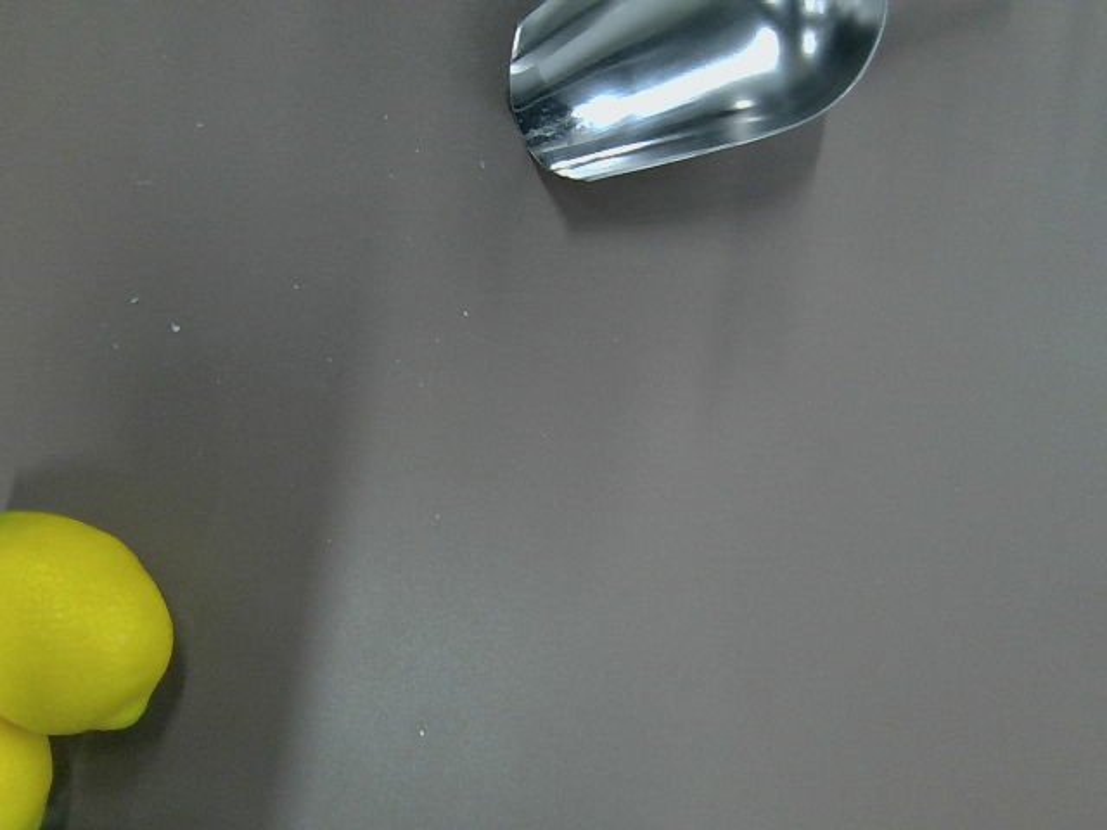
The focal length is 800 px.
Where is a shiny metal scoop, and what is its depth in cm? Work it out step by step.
Pixel: (625, 85)
Endpoints: (511, 89), (848, 89)
Span in the image = 848 - 511 = 337 px
Actual span ≈ 13.1 cm
Depth = focal length · actual span / span in the image = 800 · 13.1 / 337 = 31.1 cm
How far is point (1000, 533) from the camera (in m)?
0.359
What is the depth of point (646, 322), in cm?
34.1
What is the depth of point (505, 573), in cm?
34.2
